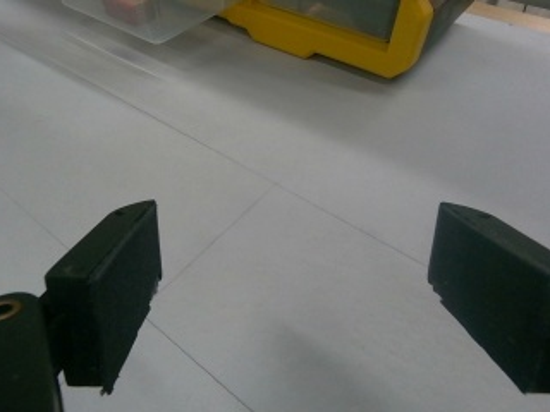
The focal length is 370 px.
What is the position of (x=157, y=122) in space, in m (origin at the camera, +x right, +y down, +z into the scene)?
(-0.073, -0.052, 0.229)

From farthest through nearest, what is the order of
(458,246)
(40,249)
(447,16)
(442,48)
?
1. (442,48)
2. (447,16)
3. (40,249)
4. (458,246)

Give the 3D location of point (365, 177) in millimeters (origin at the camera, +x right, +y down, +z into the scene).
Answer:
(48, -15, 204)

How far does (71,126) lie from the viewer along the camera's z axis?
0.736ft

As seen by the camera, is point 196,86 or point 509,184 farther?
point 196,86

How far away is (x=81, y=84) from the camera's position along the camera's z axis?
254mm

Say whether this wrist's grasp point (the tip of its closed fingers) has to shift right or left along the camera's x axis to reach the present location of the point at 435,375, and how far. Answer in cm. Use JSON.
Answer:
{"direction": "right", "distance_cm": 5.4}

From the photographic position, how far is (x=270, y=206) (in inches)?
7.39

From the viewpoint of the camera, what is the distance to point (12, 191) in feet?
0.615

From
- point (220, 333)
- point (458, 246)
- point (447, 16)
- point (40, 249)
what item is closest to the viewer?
point (458, 246)

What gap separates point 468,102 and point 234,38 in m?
0.184

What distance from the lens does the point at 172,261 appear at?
0.164m

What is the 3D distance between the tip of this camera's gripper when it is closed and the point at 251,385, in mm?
60

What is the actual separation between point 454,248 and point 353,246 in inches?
3.88

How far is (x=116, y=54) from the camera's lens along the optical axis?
284mm

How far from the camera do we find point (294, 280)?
6.31 inches

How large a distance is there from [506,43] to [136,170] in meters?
0.307

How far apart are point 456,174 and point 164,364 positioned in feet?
0.575

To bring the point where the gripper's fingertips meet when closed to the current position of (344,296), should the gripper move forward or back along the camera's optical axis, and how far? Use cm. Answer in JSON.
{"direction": "forward", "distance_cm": 4.4}

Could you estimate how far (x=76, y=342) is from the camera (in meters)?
0.068

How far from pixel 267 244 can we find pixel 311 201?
35 mm

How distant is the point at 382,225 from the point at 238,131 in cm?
10.2

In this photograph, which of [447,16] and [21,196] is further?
[447,16]

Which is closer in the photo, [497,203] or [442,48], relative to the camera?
[497,203]

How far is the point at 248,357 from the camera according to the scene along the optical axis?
0.138 m

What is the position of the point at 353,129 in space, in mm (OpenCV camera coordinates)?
(48, -47, 231)

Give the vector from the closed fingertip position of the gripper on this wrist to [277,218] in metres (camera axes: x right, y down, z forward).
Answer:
(-0.003, -0.002, 0.070)
